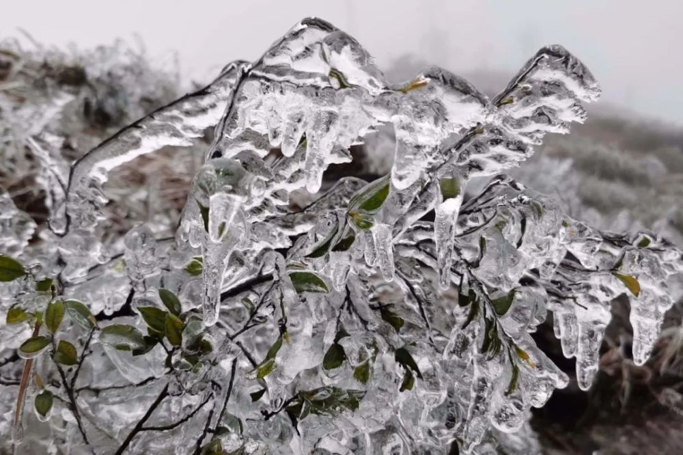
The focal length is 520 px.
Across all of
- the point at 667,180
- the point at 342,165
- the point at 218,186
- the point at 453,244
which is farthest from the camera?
the point at 667,180

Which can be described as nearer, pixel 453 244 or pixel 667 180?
pixel 453 244

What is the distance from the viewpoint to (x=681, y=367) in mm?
977

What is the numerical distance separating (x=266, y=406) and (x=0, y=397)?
9.7 inches

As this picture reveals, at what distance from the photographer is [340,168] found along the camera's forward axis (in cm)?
114

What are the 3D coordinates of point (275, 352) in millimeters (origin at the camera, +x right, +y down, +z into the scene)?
(-43, 82, 342)

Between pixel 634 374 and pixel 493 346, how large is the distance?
78 centimetres

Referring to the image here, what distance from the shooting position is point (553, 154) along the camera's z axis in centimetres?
167

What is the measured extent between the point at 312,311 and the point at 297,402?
0.07 metres

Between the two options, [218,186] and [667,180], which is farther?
[667,180]

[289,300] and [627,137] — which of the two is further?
[627,137]

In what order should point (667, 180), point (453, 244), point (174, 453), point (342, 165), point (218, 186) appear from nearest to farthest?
1. point (218, 186)
2. point (453, 244)
3. point (174, 453)
4. point (342, 165)
5. point (667, 180)

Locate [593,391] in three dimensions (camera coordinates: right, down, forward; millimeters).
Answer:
(441, 288, 914)

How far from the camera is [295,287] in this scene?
0.35m

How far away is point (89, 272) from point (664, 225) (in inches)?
50.8

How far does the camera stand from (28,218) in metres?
0.61

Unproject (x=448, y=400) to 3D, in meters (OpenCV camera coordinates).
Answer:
(0.08, 0.13, 0.39)

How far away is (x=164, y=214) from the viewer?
103cm

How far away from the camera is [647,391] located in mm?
939

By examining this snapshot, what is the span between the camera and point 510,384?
344 millimetres

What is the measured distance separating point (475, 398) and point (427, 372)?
4 cm

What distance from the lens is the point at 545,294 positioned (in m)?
0.41

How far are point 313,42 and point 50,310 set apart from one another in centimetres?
26
